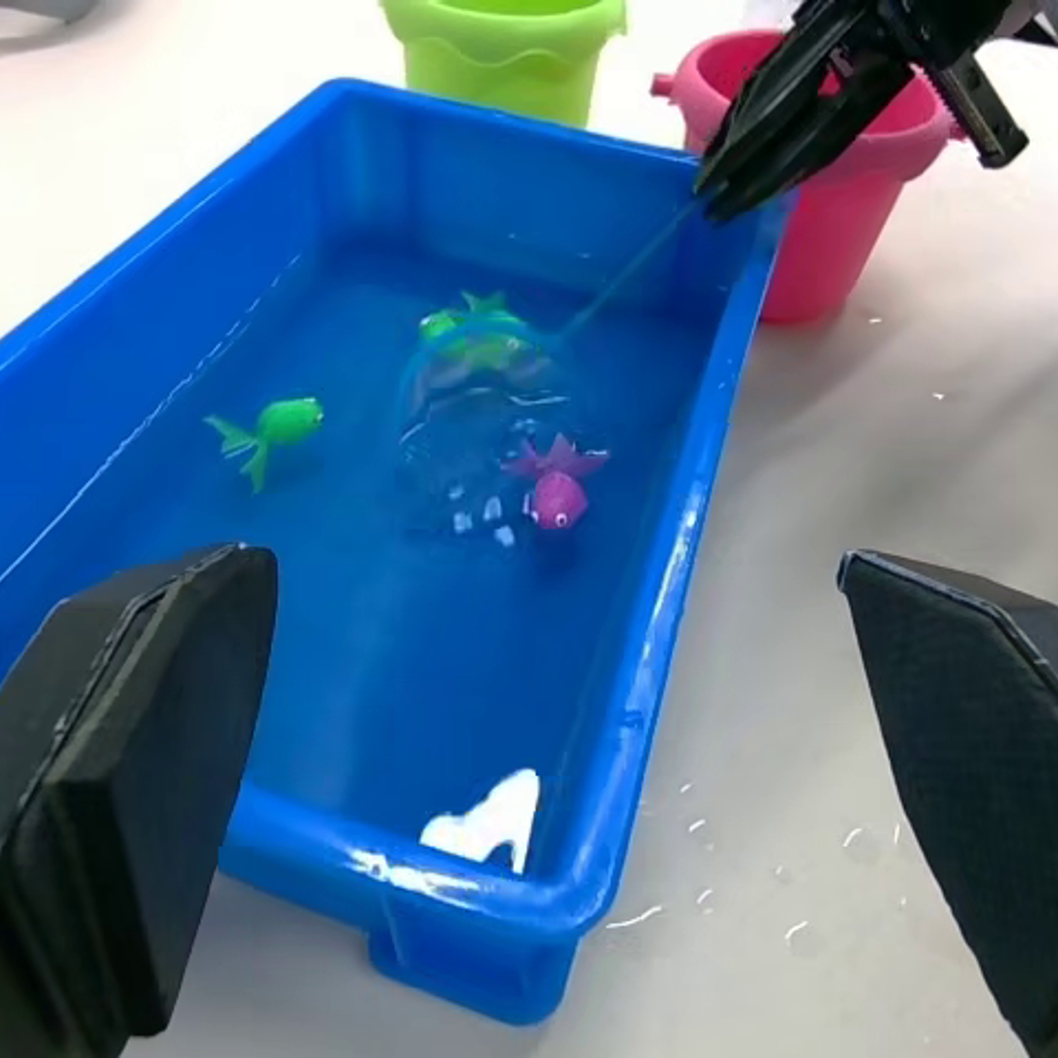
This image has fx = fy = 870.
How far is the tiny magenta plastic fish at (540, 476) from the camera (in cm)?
30.4
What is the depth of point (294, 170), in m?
0.331
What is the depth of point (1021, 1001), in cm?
6.9
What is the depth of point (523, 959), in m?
0.184
